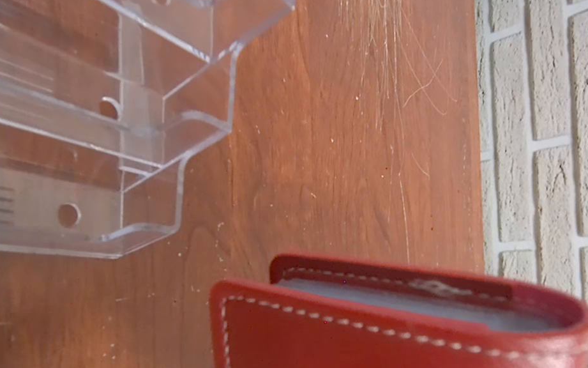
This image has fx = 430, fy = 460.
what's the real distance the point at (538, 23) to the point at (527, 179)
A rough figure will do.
About 19 cm.
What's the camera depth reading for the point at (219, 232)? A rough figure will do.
About 19 cm.
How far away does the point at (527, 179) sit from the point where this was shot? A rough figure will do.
About 57 cm.
